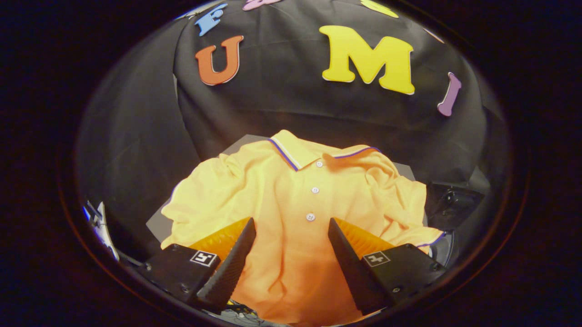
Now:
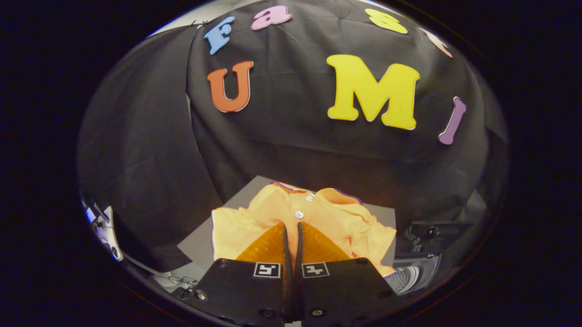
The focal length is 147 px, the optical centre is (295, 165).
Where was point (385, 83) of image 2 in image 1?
[380, 50]
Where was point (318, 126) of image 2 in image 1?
[312, 90]
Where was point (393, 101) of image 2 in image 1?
[389, 66]
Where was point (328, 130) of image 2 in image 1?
[323, 94]
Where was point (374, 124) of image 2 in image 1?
[372, 88]
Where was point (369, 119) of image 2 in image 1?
[366, 81]
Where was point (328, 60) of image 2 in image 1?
[321, 29]
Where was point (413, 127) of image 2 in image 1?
[412, 92]
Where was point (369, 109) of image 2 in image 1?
[366, 72]
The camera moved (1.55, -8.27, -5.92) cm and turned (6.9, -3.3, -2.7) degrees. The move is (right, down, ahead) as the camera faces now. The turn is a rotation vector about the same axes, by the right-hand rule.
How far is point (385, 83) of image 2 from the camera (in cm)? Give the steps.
Same point in image 1: (380, 50)
Lens distortion: too large to triangulate
Depth ≈ 36.3 cm
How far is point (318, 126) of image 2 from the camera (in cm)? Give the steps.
Same point in image 1: (312, 90)
Lens distortion: too large to triangulate
Depth ≈ 57.6 cm
